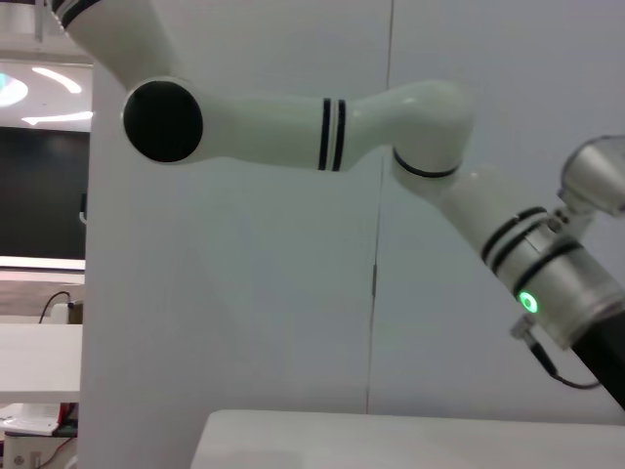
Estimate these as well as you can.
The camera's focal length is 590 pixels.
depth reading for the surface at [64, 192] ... 12.5 feet.
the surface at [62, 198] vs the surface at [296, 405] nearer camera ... The surface at [296, 405].
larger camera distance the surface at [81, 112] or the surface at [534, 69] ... The surface at [81, 112].
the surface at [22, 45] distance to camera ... 8.5 feet.
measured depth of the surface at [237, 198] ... 2.5 feet.
